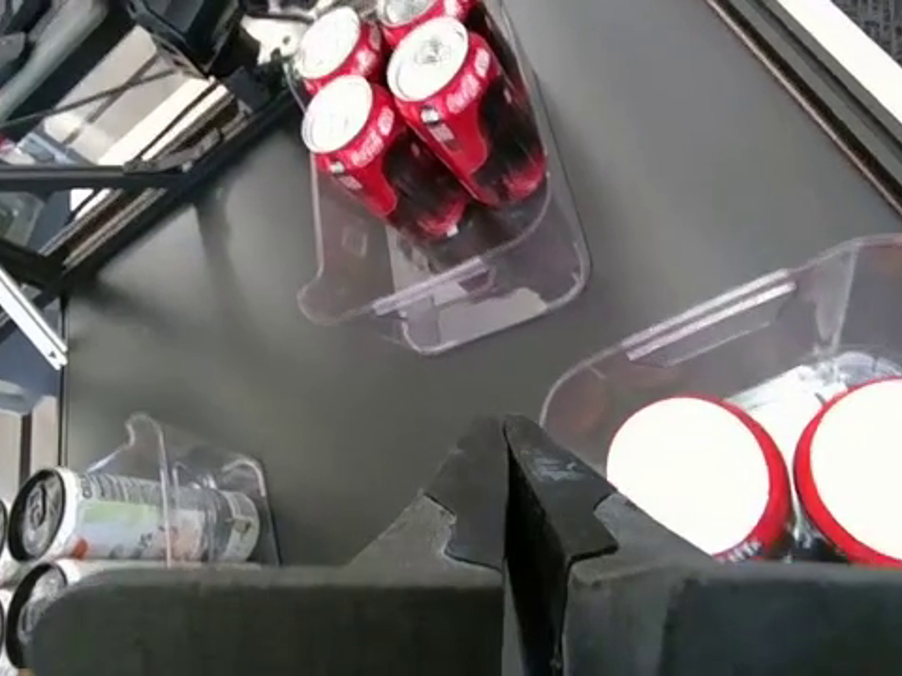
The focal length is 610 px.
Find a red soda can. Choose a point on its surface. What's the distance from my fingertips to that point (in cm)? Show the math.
Where the fingertips would meet: pixel (496, 447), depth ≈ 10.9 cm
Red soda can: pixel (371, 153), depth ≈ 38.0 cm
Ahead = object depth - fingertip depth = 38.0 - 10.9 = 27.1 cm
Right of the fingertips ≈ -5.2 cm
Down from the fingertips ≈ -13.7 cm
Total distance = √(ahead² + right² + down²) = √(27.1² + (-5.2)² + (-13.7)²) = 30.8 cm
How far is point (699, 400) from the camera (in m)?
0.219
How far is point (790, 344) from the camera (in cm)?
28.9
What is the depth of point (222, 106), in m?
0.663
